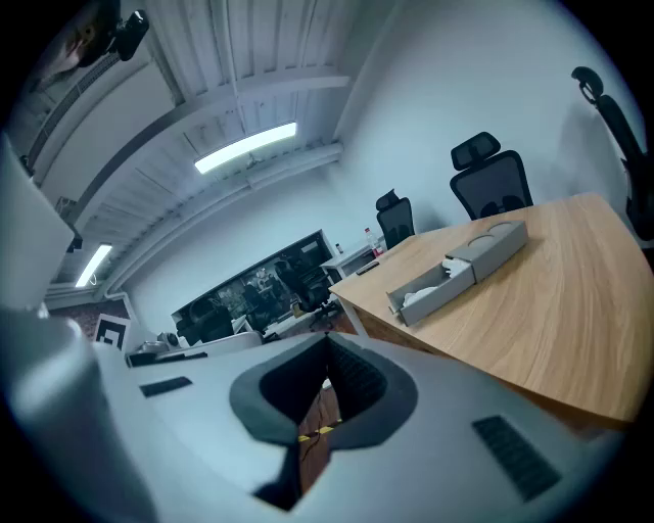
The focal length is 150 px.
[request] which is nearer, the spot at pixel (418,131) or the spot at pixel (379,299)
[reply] the spot at pixel (379,299)
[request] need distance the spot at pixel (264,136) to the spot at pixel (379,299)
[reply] 1.90 meters
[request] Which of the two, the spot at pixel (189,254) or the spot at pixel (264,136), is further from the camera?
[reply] the spot at pixel (189,254)
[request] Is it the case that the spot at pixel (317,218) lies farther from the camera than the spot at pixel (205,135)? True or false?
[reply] true
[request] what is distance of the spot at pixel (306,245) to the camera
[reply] 2.97 meters
